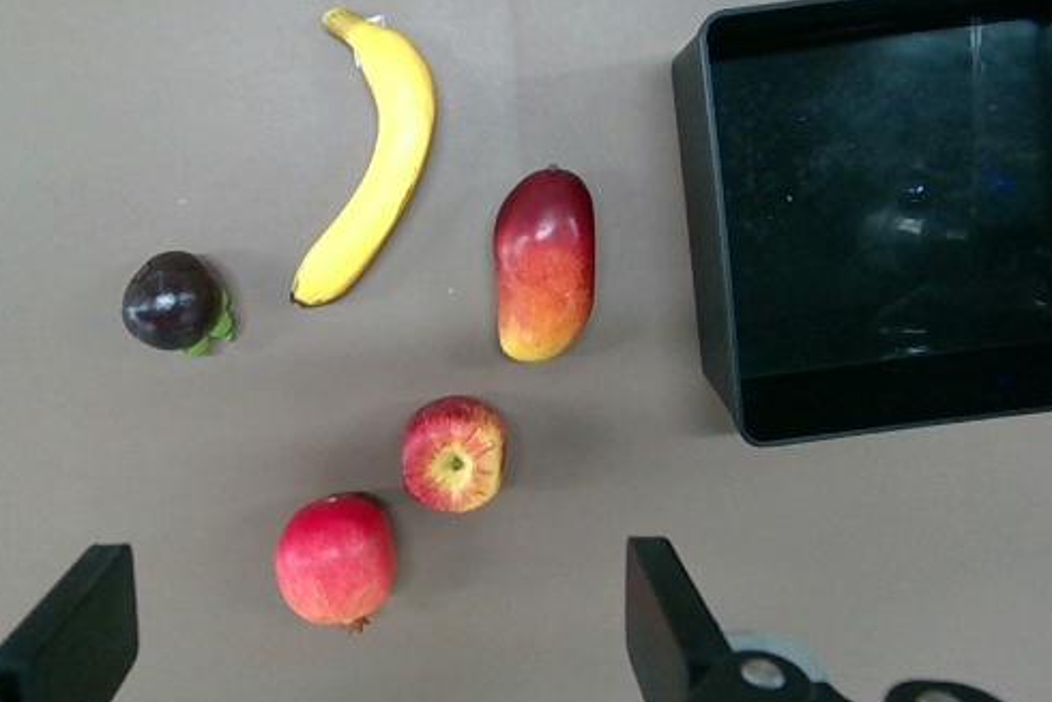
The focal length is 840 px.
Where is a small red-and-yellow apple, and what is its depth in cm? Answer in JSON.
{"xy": [454, 434], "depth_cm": 50.9}
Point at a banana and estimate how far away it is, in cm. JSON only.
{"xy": [396, 74], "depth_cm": 51.6}
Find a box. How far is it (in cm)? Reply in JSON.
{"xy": [900, 151], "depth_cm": 54.1}
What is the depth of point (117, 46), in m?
0.55
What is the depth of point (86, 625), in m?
0.13
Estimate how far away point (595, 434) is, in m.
0.57
